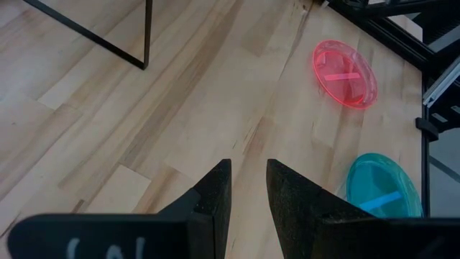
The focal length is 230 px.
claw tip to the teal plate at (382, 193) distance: 15 in
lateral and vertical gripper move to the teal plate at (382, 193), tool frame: 10 in right, 7 in down
